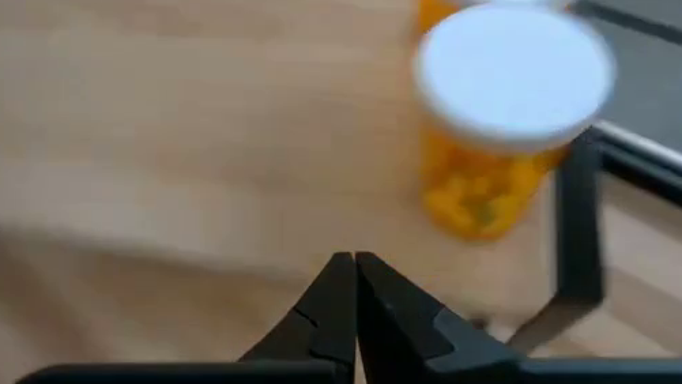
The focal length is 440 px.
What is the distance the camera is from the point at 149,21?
9.44 inches

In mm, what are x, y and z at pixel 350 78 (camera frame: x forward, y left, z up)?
(204, -4, 52)

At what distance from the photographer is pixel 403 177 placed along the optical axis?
176 millimetres

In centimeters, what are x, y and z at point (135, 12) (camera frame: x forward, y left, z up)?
(24.4, 11.8, 10.2)

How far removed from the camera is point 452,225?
0.16m

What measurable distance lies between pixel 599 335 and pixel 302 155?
0.22 meters

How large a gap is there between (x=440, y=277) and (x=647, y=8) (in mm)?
1875

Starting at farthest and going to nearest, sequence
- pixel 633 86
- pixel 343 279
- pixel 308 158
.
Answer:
pixel 633 86, pixel 308 158, pixel 343 279

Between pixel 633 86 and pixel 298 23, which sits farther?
pixel 633 86

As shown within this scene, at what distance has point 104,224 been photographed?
0.582ft

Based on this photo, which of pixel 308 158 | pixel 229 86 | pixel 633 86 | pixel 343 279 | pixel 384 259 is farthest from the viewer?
pixel 633 86

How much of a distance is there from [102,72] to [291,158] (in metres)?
0.12

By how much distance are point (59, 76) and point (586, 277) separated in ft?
0.83

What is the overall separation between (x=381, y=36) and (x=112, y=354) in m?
0.27

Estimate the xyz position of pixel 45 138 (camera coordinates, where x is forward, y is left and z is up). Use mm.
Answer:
(204, 143, 26)

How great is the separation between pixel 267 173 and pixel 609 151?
0.27 m

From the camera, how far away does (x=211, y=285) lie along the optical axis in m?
0.31

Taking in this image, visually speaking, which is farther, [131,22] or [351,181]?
[131,22]

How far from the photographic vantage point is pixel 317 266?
0.527 ft

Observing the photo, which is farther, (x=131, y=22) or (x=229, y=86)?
(x=131, y=22)

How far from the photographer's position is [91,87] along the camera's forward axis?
0.715ft

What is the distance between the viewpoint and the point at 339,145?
0.611 ft

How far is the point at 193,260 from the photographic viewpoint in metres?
0.17
